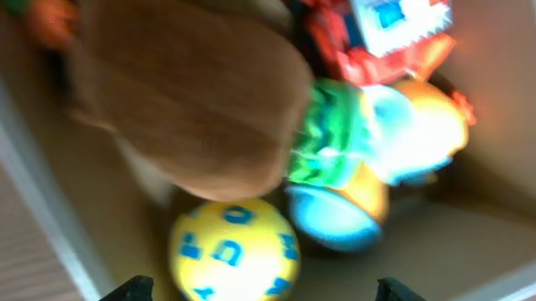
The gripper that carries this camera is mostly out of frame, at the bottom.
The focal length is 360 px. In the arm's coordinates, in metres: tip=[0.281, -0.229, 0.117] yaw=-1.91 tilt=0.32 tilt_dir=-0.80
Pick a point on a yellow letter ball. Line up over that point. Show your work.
Yellow letter ball: at (232, 248)
Going straight down, the gripper lands at: (234, 218)
Offset right in the image ≈ -0.001 m
Offset up in the image ≈ -0.012 m
Image right, in the arm's axes = (cos(yaw), sin(yaw)) = (cos(-1.91), sin(-1.91)) = (-0.333, -0.943)
Image up, in the arm's axes = (-sin(yaw), cos(yaw)) = (0.943, -0.333)
Move = offset right × image right + offset up × image up = -0.001 × (-0.333, -0.943) + (-0.012) × (0.943, -0.333) = (-0.011, 0.005) m
Goal = tip + move = (0.281, -0.229) + (-0.011, 0.005) = (0.270, -0.224) m
Distance to move = √((-0.011)² + 0.005²) = 0.012 m
Lined up already (within 0.02 m)? 0.012 < 0.02, so yes
